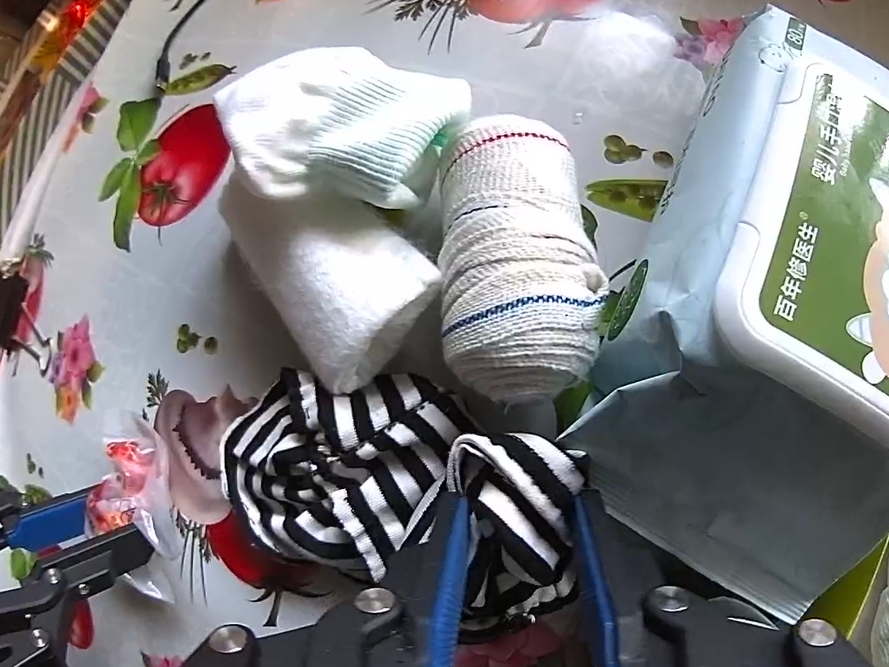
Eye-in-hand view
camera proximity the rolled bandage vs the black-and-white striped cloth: the rolled bandage
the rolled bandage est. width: 0.043 metres
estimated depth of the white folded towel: 0.128 metres
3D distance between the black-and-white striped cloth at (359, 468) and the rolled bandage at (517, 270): 0.073 metres
